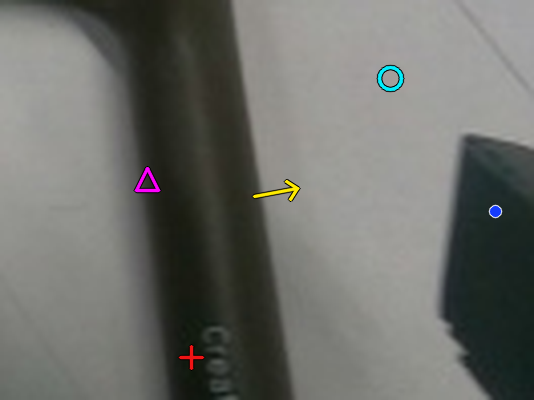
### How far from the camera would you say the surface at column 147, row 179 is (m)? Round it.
0.14 m

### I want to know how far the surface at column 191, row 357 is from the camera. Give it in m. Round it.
0.13 m

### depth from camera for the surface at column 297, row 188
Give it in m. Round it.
0.15 m

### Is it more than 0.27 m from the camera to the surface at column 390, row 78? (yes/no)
no

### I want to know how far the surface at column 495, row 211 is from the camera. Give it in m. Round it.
0.09 m

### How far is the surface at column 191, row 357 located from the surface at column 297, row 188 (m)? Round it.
0.04 m

